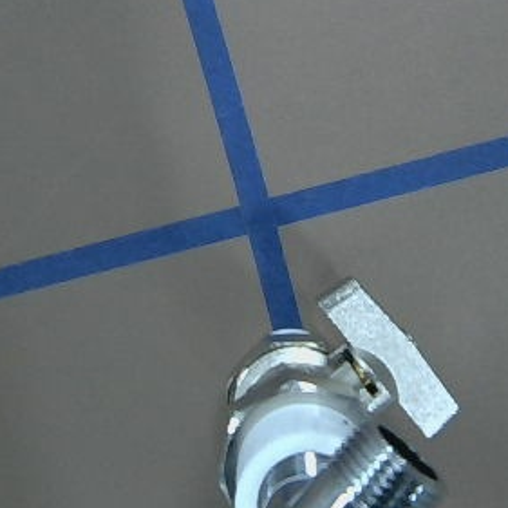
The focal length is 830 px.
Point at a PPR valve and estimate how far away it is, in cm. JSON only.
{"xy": [277, 422], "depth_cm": 19.3}
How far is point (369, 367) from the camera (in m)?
0.225
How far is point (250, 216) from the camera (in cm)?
28.0
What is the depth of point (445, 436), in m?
0.277
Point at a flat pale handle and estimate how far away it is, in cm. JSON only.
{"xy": [389, 353], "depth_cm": 22.8}
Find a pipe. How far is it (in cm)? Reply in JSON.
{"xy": [373, 492], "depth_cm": 15.5}
